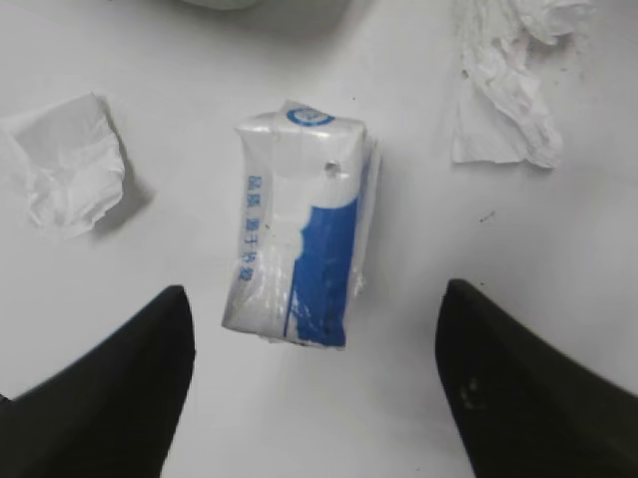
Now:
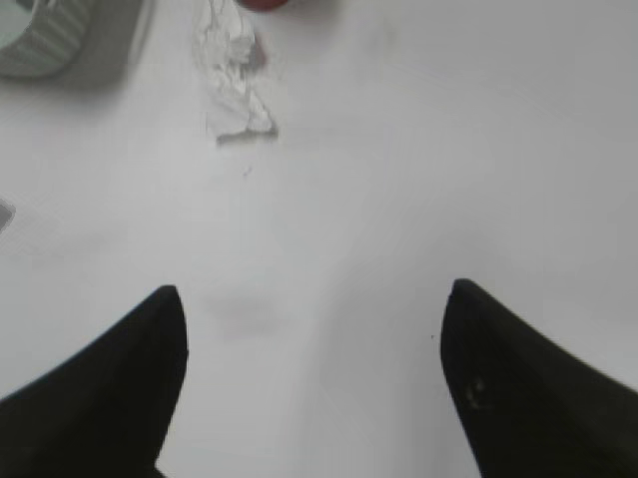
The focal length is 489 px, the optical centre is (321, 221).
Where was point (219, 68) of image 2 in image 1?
[497, 45]
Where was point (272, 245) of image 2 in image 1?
hidden
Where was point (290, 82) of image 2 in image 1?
[598, 86]
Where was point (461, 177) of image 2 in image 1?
out of view
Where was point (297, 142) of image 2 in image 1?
[579, 184]
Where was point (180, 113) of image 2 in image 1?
[409, 101]
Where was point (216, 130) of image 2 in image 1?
[470, 148]
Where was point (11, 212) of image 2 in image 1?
[148, 192]
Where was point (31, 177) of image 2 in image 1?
[182, 150]
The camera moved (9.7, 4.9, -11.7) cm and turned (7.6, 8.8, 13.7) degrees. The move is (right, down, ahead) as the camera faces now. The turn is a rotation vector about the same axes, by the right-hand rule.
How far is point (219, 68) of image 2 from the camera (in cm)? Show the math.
In image 1: (497, 45)
Lens distortion: small
With the camera's turn undone = (497, 45) rotated by (-7.6, -8.8, -13.7) degrees = (376, 95)
Shift in x = 376 - 219 = 157 px
Pixels from centre = 376 - 321 = 55 px
Depth = (focal length * move right - pixels from centre * move ahead) / shift = (489 * 9.7 - 55 * (-11.7)) / 157 = (4743.3 - (-643.5)) / 157 = 5386.8 / 157 = 34.3 cm
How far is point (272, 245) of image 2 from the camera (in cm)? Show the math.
In image 1: hidden, so can't triangulate
Estimated depth ≈ 36.1 cm
